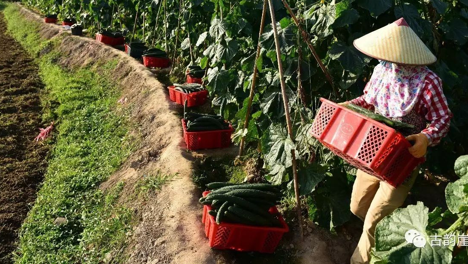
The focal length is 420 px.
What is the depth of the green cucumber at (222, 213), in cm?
352.1
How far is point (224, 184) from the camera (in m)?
4.066
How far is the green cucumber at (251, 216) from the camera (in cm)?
352.1
